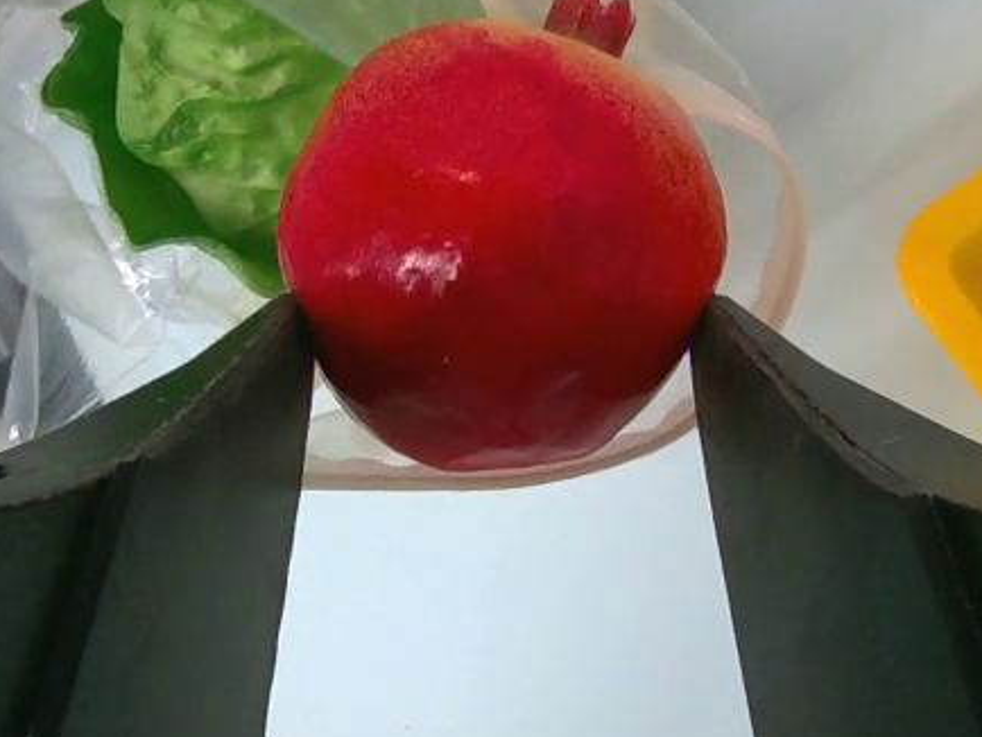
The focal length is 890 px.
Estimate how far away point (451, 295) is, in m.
0.137
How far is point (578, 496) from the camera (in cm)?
32.7
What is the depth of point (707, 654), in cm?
30.7
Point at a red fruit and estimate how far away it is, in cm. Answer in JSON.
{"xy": [503, 227], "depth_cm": 13.6}
